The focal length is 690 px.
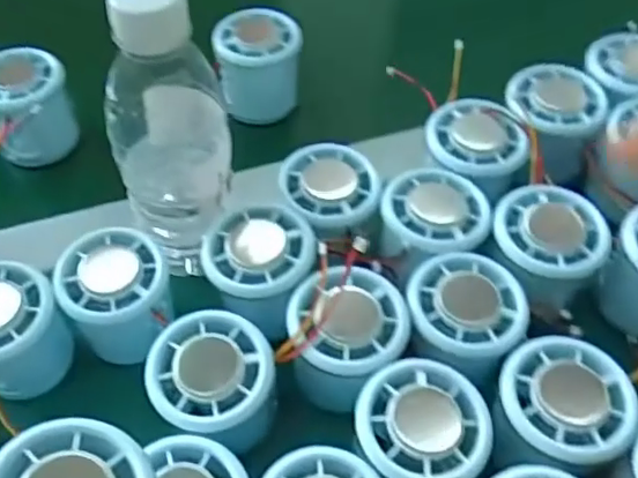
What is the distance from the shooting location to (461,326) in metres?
0.334

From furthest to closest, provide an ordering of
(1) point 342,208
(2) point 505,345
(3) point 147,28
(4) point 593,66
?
(4) point 593,66 > (1) point 342,208 > (2) point 505,345 > (3) point 147,28

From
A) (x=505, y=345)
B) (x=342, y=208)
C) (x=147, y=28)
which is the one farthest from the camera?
(x=342, y=208)

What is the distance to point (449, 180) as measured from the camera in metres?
0.391

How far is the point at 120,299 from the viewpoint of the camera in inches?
13.43

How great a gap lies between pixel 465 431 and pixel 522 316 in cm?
6.9

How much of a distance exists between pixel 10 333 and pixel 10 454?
0.369 ft

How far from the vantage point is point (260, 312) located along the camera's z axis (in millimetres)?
377

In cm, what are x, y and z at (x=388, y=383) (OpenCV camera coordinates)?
(3.1, 6.5, 31.2)

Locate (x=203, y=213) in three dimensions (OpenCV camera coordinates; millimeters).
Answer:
(-60, -14, 360)

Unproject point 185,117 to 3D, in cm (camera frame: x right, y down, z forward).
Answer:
(-7.5, -6.9, 38.7)

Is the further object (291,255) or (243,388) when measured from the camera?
(291,255)

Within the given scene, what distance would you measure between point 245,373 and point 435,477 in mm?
93

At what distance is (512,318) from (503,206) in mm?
66

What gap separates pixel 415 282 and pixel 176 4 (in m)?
0.172

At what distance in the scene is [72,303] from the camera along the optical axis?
0.338m

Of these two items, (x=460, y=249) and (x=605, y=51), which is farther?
(x=605, y=51)

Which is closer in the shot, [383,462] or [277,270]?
[383,462]

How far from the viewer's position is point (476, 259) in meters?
0.355

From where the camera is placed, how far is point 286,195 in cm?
37.9

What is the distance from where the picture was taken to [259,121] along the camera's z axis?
492 mm

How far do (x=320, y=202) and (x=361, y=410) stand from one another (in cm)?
12.2

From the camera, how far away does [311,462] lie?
295 millimetres
